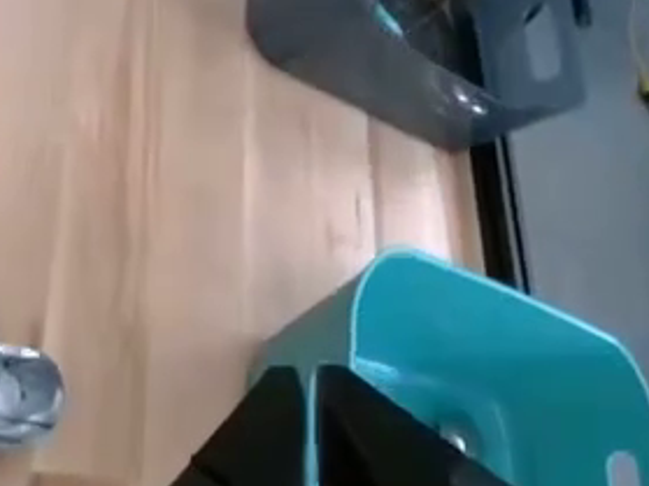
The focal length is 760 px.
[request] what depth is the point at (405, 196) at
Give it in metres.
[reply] Depth: 0.448 m.
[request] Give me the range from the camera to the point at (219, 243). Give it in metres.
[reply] About 0.340 m from the camera.
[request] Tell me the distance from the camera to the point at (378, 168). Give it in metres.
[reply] The camera is 0.439 m from the point at (378, 168).
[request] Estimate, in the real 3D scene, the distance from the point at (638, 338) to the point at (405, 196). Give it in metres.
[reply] I get 2.270 m.
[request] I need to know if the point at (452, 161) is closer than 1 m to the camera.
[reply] yes
